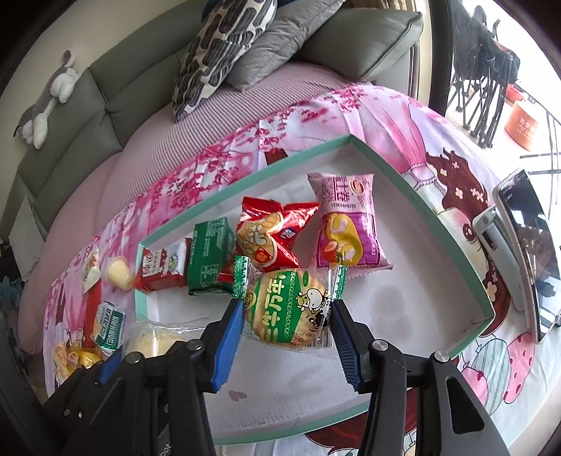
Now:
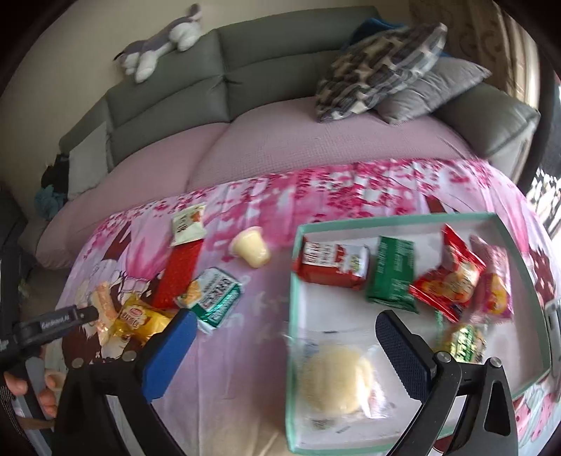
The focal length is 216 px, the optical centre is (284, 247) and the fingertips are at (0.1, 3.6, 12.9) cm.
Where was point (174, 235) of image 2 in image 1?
[83, 285]
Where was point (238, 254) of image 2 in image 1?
[114, 284]
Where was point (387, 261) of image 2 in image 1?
[197, 249]
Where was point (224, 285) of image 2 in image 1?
[108, 314]
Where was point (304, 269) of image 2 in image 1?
[144, 282]
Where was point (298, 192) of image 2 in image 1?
[153, 206]
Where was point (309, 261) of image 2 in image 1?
[145, 273]
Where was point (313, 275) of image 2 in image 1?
[152, 284]
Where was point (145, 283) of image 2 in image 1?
[81, 331]
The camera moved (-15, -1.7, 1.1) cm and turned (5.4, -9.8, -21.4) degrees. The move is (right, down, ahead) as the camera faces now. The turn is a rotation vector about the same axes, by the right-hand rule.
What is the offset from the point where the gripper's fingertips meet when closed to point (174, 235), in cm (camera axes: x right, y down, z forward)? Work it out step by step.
Match in image 1: (83, 285)
Lens distortion: too large to triangulate
Depth ≈ 30.5 cm
Right of the camera ≈ -17.2 cm
Down from the camera ≈ -1.8 cm
Offset = (right, down, depth) - fingertips = (-17.2, -1.8, 30.5) - (0.1, 3.6, 12.9) = (-17.3, -5.4, 17.6) cm
Between the fingers? no
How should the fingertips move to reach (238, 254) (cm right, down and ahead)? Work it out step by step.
Match in image 1: (114, 284)
Lens distortion: too large to triangulate
Depth ≈ 25.3 cm
Right of the camera = (x - centre x) * depth / focal length = (238 - 284) * 25.3 / 216 = -5.4 cm
Down from the camera = (y - centre y) * depth / focal length = (254 - 247) * 25.3 / 216 = 0.8 cm
Offset = (right, down, depth) - fingertips = (-5.4, 0.8, 25.3) - (0.1, 3.6, 12.9) = (-5.5, -2.8, 12.4) cm
Between the fingers? no
